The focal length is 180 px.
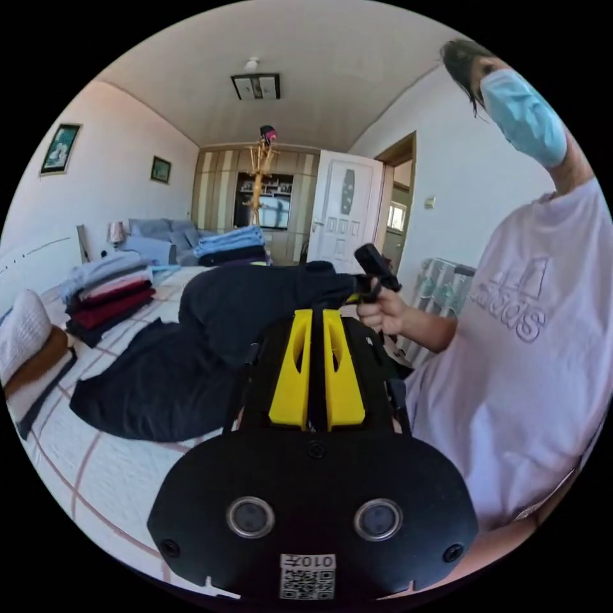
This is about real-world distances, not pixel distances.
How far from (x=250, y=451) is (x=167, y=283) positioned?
4.470 feet

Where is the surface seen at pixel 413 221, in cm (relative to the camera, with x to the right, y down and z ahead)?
(107.9, -93.5, 152.2)

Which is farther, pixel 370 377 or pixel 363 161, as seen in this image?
pixel 363 161

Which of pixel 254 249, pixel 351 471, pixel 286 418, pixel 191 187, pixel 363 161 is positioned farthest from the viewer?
pixel 191 187

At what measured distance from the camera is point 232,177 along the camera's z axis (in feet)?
11.56

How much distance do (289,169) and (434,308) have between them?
4499mm

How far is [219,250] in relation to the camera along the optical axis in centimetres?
107.1

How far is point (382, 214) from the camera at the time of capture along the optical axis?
2.59 m

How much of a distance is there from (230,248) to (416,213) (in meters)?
1.74

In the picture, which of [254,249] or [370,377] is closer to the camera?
[370,377]

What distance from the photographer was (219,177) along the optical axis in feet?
11.34

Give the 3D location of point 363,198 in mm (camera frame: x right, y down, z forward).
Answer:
(895, -1863, 2494)

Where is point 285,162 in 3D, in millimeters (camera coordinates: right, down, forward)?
(-585, -3721, 3498)

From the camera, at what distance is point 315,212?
267.5 centimetres

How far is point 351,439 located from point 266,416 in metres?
0.03

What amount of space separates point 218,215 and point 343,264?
137.92 inches

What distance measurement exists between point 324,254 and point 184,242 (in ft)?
9.22

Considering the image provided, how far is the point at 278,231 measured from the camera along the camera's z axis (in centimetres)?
437.8

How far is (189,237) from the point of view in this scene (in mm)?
3102

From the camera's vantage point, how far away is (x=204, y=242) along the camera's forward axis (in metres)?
1.05

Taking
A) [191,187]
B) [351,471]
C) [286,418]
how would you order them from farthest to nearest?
[191,187] > [286,418] > [351,471]

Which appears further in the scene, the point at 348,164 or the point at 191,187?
the point at 191,187

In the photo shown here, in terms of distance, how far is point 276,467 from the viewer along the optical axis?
0.137 ft
